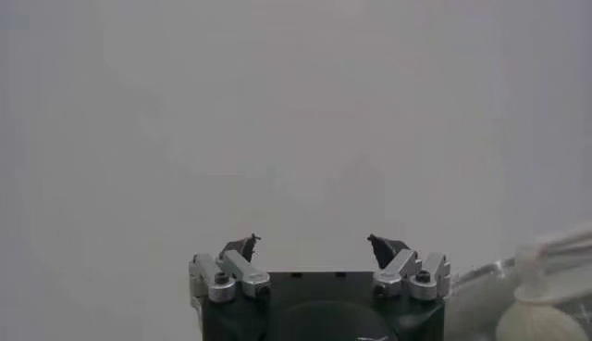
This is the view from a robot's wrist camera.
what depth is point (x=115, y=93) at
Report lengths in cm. 41.1 centimeters.
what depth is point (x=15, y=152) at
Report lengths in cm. 39.2 centimeters.
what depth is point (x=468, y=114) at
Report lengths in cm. 52.0 centimeters.
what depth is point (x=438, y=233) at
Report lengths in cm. 51.6 centimeters.
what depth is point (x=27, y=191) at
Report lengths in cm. 39.6 centimeters.
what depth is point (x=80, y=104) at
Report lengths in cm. 40.4 centimeters.
